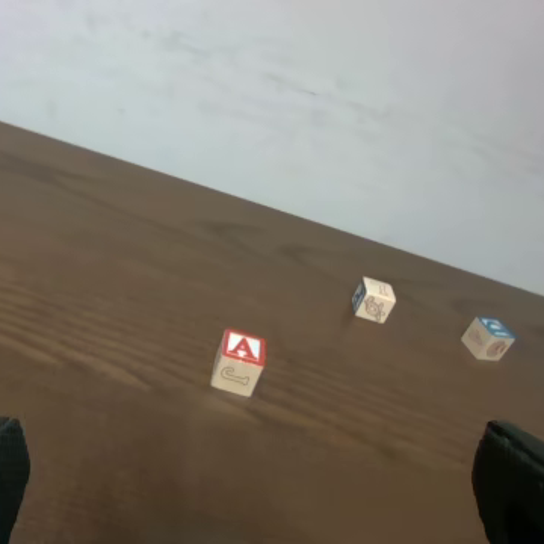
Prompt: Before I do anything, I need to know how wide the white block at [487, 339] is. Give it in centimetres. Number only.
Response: 4.2

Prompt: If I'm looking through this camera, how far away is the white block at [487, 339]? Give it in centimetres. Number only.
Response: 46.5

